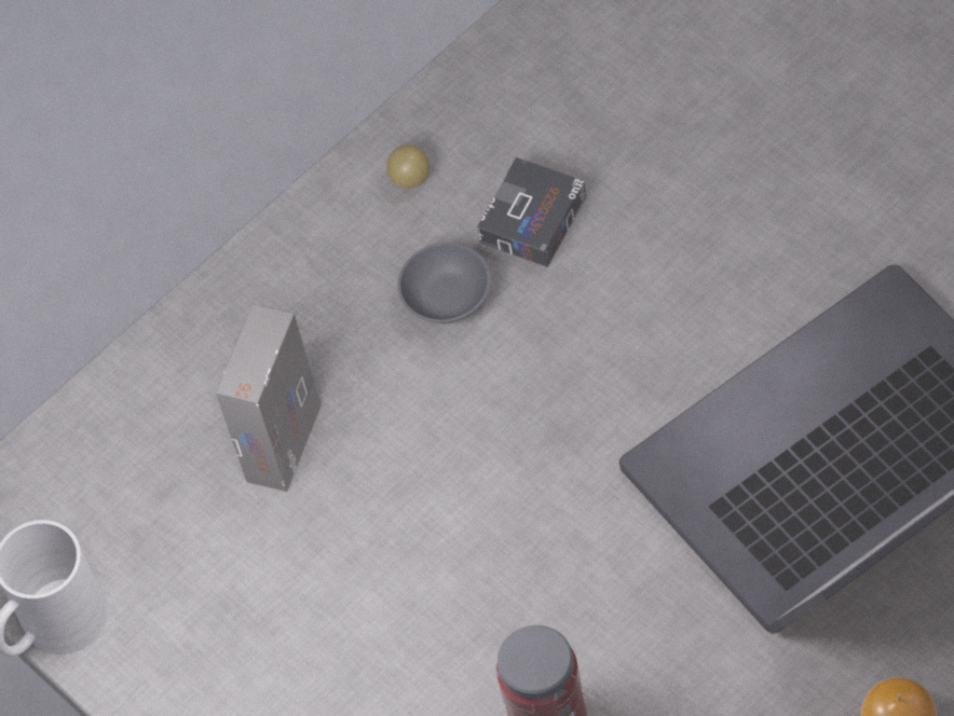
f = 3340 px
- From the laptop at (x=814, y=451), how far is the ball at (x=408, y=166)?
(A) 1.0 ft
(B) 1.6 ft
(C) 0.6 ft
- (B) 1.6 ft
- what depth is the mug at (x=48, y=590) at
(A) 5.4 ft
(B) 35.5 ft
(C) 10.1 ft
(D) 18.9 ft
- (C) 10.1 ft
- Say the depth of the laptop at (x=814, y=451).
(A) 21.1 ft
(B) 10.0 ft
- (B) 10.0 ft
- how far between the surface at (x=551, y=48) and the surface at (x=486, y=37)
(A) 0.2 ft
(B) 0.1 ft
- (A) 0.2 ft
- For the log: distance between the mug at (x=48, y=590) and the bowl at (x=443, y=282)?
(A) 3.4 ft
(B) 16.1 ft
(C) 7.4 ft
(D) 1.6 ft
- (D) 1.6 ft
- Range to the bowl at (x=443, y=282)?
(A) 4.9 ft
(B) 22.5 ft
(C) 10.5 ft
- (C) 10.5 ft
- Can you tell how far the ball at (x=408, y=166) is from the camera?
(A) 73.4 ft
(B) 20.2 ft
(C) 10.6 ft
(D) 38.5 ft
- (C) 10.6 ft
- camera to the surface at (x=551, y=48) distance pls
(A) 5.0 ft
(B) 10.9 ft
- (B) 10.9 ft
